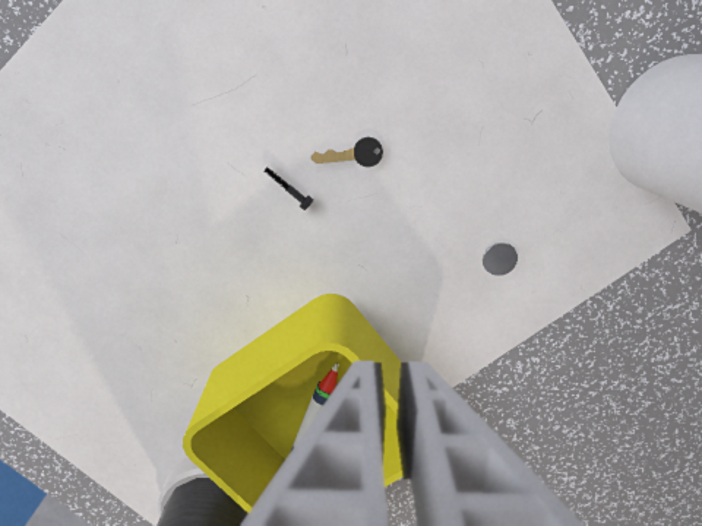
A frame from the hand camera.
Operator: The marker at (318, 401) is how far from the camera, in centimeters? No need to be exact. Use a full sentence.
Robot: The depth of the marker at (318, 401) is 36 centimeters.
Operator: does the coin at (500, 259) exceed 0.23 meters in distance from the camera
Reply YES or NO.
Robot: YES.
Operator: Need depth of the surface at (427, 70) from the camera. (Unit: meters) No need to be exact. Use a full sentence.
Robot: In this image, the depth of the surface at (427, 70) is roughly 0.30 meters.
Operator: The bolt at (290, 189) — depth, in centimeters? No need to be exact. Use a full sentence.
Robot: The estimated depth of the bolt at (290, 189) from the camera is 32 centimeters.
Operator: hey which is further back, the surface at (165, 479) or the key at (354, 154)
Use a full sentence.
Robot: Of the surface at (165, 479) and the key at (354, 154), the more remote from the camera is the surface at (165, 479).
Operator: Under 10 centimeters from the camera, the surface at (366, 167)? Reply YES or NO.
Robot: NO.
